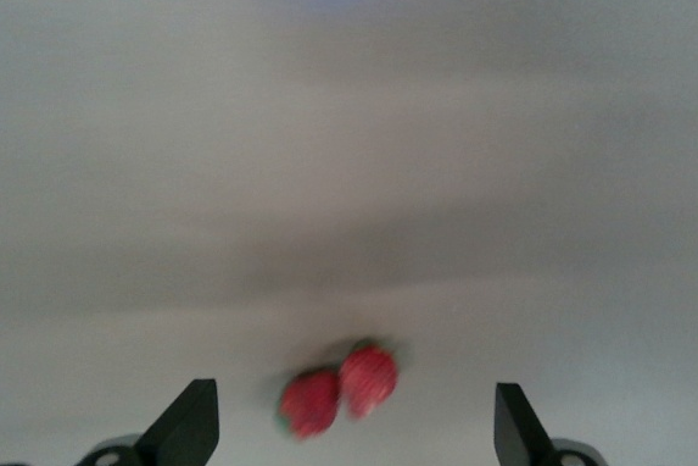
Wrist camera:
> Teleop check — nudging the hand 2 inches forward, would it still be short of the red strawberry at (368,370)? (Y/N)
Y
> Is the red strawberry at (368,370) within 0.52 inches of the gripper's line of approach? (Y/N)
N
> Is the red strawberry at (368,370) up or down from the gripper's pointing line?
down
